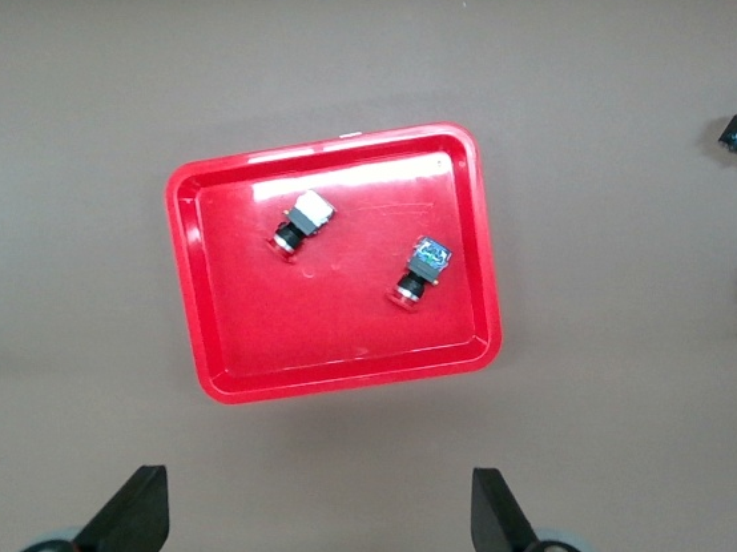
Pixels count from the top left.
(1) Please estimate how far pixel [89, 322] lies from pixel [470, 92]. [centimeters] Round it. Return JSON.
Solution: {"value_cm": 50}
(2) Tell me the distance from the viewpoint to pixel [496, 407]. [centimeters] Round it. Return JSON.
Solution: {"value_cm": 59}
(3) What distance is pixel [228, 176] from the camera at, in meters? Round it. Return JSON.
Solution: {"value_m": 0.55}
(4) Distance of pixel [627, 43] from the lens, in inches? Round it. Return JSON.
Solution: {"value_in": 22}
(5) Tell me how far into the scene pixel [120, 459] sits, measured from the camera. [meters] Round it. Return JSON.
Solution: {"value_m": 0.59}
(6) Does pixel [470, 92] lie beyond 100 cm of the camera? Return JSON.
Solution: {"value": false}
